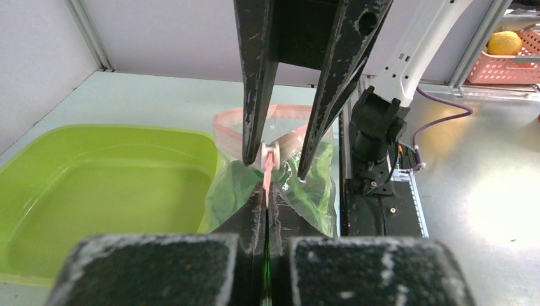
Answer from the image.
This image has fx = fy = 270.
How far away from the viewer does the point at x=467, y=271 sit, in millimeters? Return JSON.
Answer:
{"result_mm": 403}
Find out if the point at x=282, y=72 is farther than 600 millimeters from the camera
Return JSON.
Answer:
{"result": true}
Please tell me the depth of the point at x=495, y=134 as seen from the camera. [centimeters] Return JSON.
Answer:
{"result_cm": 60.3}
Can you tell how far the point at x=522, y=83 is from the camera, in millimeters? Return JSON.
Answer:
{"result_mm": 723}
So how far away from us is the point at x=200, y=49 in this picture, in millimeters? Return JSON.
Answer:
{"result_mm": 780}
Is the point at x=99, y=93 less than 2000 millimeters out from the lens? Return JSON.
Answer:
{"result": true}
